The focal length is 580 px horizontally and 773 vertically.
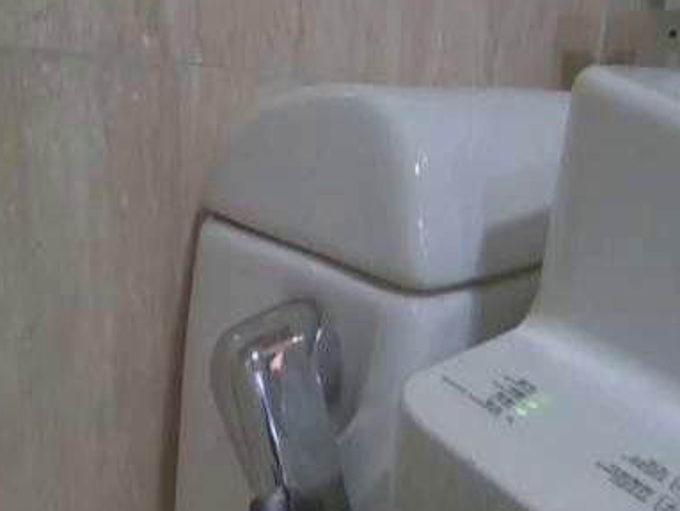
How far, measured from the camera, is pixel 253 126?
313 millimetres

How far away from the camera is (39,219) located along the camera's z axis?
279 millimetres

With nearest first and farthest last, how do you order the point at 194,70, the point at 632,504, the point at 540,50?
1. the point at 632,504
2. the point at 194,70
3. the point at 540,50

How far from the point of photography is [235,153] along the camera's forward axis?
322 mm

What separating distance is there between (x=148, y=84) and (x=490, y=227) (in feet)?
0.631

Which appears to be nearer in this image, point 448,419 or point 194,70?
point 448,419

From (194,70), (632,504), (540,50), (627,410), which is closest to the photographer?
(632,504)

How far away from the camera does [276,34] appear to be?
0.395 meters

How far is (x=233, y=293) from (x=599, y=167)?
0.179 meters

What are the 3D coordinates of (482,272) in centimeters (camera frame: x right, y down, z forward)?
(6.4, 0.7, 27.4)

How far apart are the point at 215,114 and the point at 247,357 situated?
0.185 m

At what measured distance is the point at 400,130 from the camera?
10.16 inches

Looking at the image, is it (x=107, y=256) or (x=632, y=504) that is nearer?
(x=632, y=504)

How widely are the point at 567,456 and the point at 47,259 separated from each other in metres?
0.247

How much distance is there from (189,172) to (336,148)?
118 mm

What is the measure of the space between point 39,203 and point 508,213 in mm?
231

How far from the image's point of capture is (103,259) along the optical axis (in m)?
0.310

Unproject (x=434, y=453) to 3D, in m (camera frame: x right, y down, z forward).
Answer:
(0.027, 0.044, 0.170)

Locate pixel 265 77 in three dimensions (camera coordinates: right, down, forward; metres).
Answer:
(-0.050, -0.088, 0.392)

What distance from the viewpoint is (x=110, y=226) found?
31.1 cm

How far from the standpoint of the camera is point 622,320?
0.222 meters

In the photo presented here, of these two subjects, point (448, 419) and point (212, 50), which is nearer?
point (448, 419)

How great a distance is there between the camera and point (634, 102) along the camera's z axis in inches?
8.61
